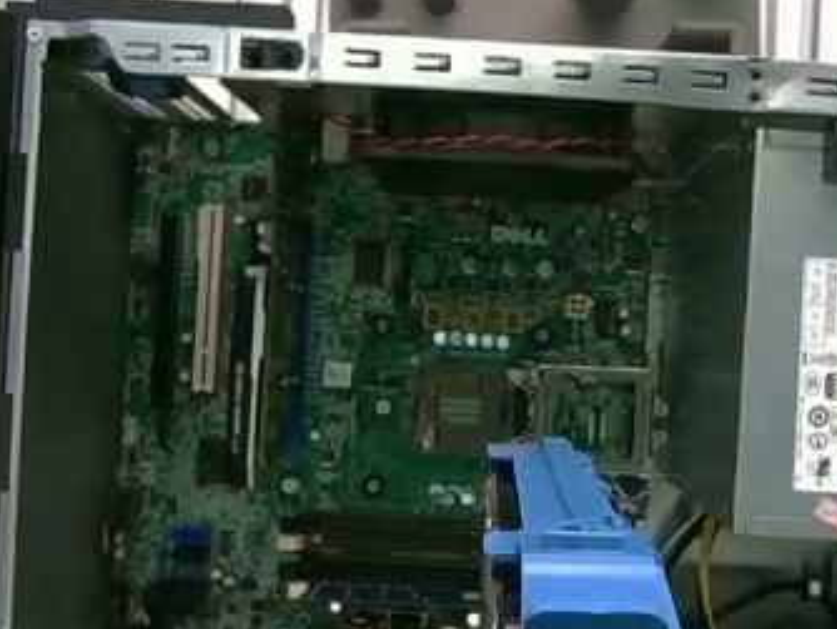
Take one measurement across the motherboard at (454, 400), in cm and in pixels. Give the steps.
Physical size ≈ 24.6 cm
Edge pixels: (125, 379), (655, 413)
Apparent size = √((655 − 125)² + (413 − 379)²) = 531 px
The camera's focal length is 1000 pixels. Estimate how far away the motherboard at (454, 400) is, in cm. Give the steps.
Distance = focal length × physical size / apparent size = 1000 × 24.6 / 531 = 46.3 cm
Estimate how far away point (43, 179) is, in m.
0.323
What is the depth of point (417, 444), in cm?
46.7
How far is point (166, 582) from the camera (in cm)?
45.4
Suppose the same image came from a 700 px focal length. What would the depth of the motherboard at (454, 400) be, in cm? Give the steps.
Distance = focal length × physical size / apparent size = 700 × 24.6 / 531 = 32.4 cm
